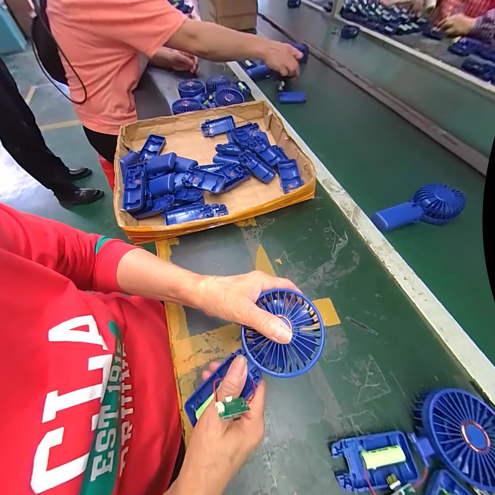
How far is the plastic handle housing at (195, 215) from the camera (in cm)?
44.4
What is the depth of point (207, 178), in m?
0.457
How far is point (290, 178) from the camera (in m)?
0.483
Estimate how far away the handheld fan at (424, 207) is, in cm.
42.9
